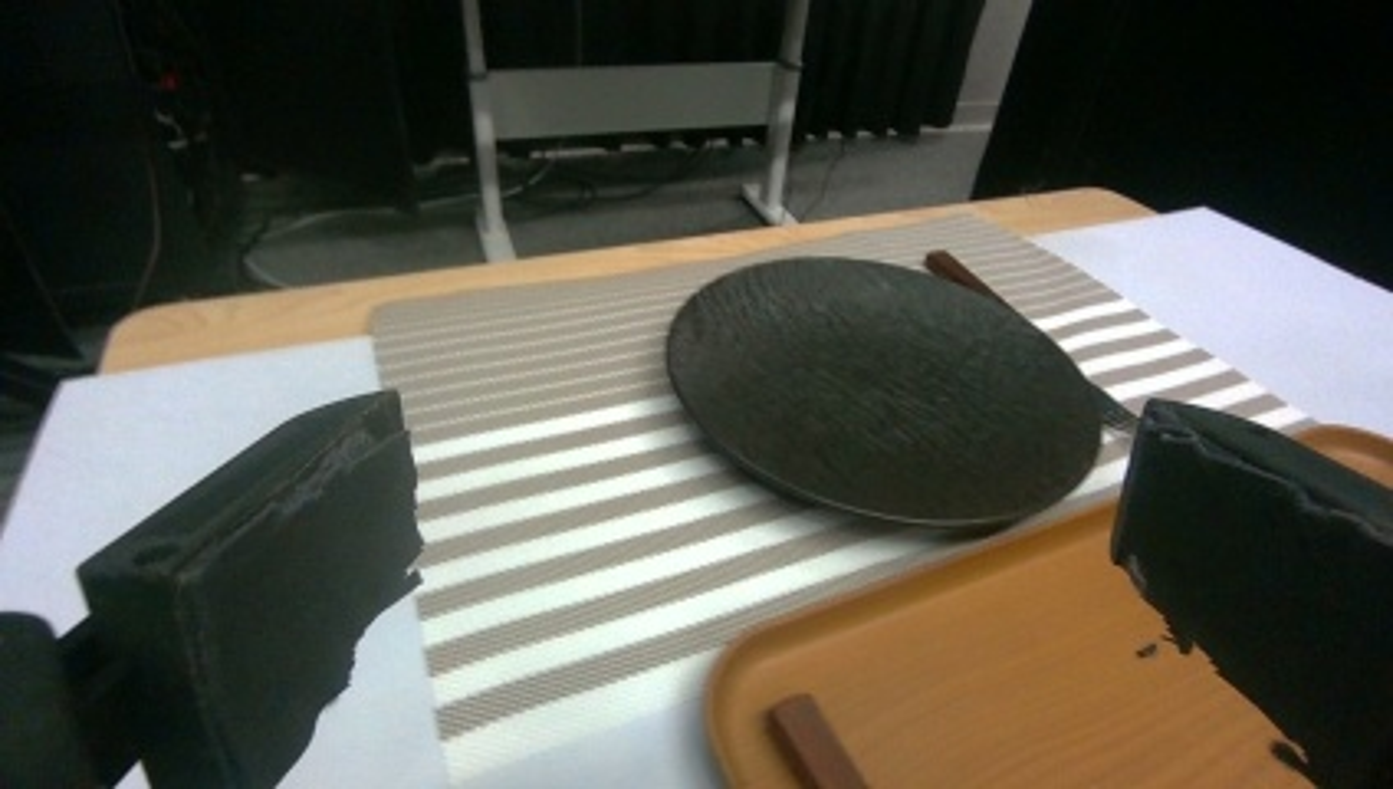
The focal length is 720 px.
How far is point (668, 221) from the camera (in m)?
2.00
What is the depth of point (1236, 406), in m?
0.39
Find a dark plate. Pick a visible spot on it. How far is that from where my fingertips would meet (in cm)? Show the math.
Where the fingertips would meet: pixel (757, 442), depth ~ 11.4 cm
Dark plate: pixel (882, 386), depth ~ 36.0 cm
Ahead = object depth - fingertip depth = 36.0 - 11.4 = 24.6 cm
Right of the fingertips ~ 8.4 cm
Down from the fingertips ~ -1.2 cm
Straight-line distance = sqrt(ahead**2 + right**2 + down**2) = sqrt(24.6**2 + 8.4**2 + (-1.2)**2) = 26.0 cm
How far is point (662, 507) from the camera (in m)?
0.30
